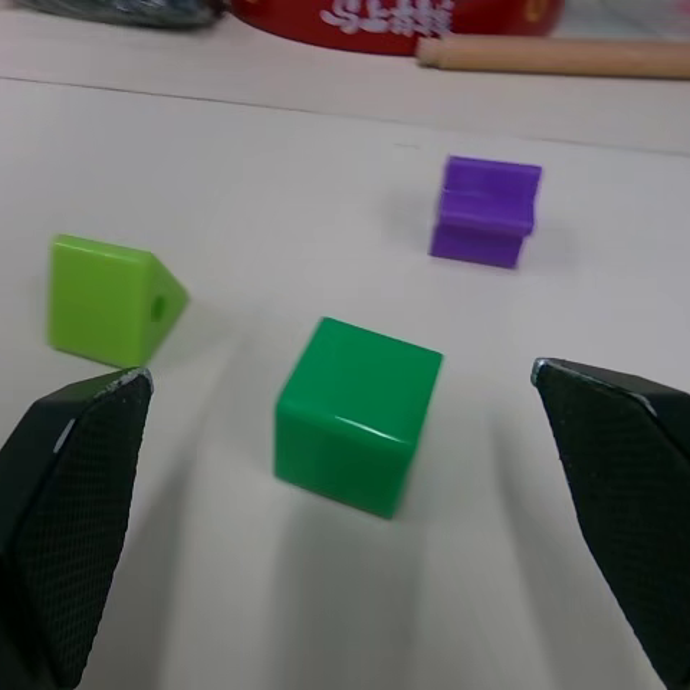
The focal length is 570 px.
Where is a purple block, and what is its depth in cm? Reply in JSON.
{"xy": [485, 223], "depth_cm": 18.0}
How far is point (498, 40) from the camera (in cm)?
31.1
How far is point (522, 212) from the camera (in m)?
0.180
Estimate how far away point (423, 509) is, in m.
0.129
